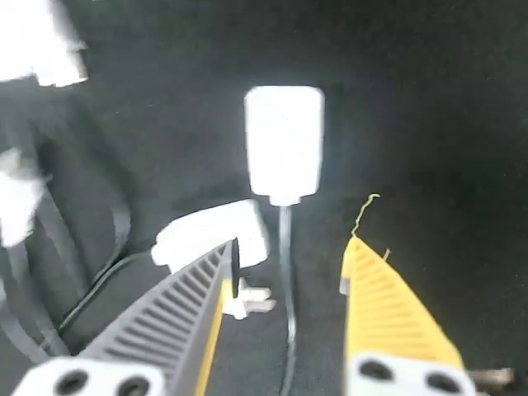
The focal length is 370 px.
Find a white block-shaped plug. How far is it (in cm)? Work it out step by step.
Location: (285, 115)
Edges: (284, 86), (284, 205)
Span in the image = 205 - 86 = 119 px
Real span ~ 5.7 cm
Distance from the camera = focal length * real span / span in the image = 370 * 5.7 / 119 = 17.7 cm
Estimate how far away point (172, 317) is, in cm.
9.1
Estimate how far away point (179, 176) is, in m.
0.208
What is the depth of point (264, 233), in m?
0.196
